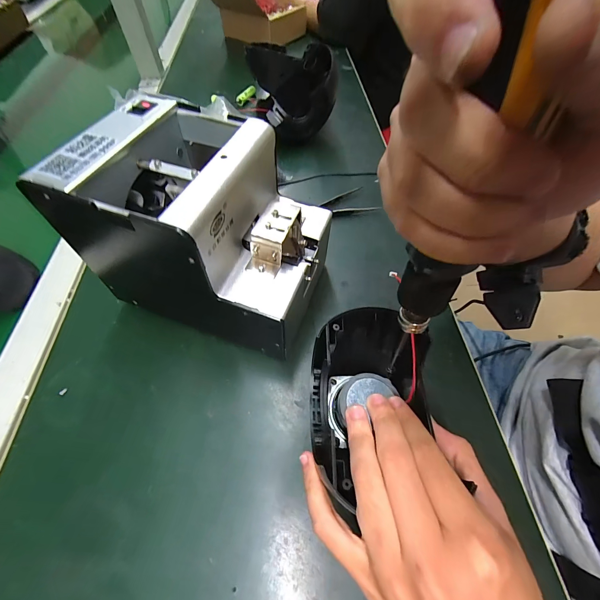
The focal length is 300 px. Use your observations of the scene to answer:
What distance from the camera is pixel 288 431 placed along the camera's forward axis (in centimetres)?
24.4

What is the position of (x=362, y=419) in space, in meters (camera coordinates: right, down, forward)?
(0.040, 0.076, 0.188)

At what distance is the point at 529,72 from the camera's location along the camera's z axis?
0.080 m

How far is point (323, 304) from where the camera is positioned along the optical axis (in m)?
0.308

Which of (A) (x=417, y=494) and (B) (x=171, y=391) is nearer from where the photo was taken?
(A) (x=417, y=494)

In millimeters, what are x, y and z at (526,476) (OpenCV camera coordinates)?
(248, 193, 325)

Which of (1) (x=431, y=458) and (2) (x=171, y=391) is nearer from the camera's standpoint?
(1) (x=431, y=458)

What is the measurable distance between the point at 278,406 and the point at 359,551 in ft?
0.395

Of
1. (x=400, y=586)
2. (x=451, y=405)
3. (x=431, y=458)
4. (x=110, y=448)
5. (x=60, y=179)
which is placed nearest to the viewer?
(x=400, y=586)

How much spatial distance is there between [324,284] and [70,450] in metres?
0.261

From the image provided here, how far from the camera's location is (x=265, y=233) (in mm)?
219

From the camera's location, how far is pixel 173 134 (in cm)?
24.9

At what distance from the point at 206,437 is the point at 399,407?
0.155 meters

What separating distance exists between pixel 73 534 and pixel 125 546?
0.039 meters

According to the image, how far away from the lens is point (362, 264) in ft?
1.104

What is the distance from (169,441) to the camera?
23.7 centimetres

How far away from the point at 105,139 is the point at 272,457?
0.264 meters

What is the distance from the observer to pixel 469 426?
25.5 centimetres

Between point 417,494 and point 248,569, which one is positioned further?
point 248,569

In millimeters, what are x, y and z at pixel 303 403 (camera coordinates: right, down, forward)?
(3, 88, 254)

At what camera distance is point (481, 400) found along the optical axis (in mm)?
256

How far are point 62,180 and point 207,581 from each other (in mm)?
272

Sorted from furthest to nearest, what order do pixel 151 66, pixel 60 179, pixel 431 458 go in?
1. pixel 151 66
2. pixel 60 179
3. pixel 431 458
